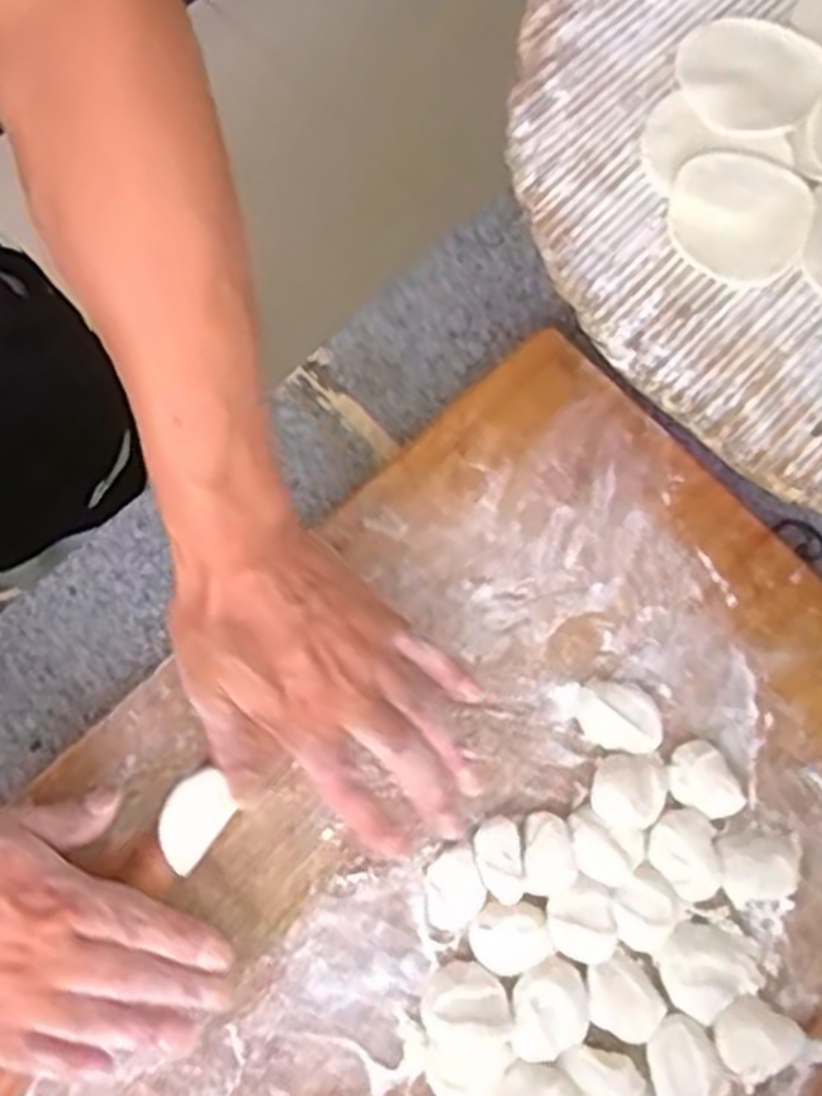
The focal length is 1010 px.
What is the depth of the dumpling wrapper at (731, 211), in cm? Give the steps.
Endpoints: (665, 219), (814, 219)
Physical size ≈ 7.4 cm
Apparent size = 814 - 665 = 149 px
Depth = focal length × physical size / apparent size = 1010 × 7.4 / 149 = 50.2 cm
